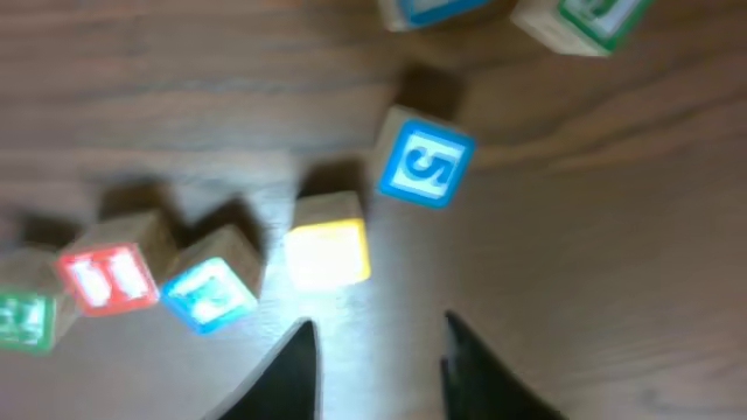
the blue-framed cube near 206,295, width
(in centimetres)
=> Looks like 3.1 cm.
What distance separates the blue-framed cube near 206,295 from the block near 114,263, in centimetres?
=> ~3.7 cm
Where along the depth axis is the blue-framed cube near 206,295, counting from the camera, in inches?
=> About 6.2 in.
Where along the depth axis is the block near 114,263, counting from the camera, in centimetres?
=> I'd say 14.9 cm.
